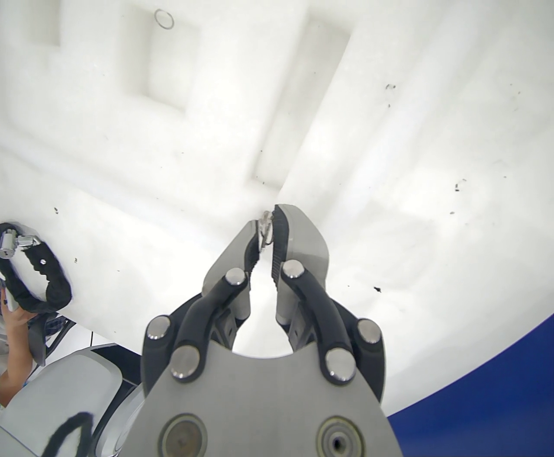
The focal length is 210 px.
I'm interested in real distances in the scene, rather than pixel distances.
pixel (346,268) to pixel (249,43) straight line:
18.4 centimeters.
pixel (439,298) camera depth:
18.5 centimeters.
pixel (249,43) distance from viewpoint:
10.4 centimeters.
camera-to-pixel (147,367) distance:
6.1 centimeters.
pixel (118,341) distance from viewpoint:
39.0 centimeters.
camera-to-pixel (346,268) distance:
19.3 centimeters.
